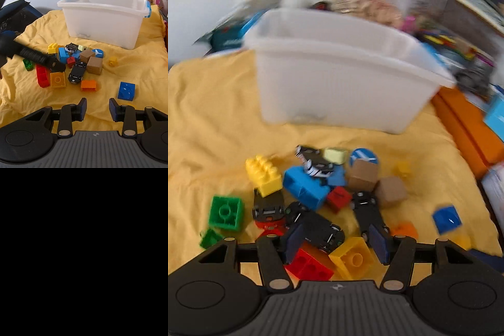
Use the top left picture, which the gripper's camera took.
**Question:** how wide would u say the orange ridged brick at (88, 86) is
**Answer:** 0.031 m

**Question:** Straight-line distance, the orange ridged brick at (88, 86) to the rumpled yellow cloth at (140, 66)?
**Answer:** 0.142 m

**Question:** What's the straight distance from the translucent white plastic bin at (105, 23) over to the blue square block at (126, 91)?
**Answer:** 0.193 m

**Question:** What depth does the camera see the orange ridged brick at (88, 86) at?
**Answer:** 0.219 m

